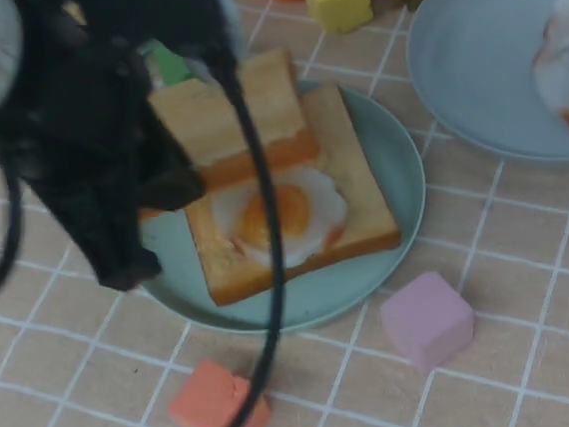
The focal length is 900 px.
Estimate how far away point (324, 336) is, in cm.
51.8
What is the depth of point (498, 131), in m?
0.56
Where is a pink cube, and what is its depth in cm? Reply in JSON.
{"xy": [426, 314], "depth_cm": 47.4}
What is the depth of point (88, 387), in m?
0.53
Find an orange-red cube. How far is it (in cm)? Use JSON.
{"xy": [209, 399], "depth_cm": 47.1}
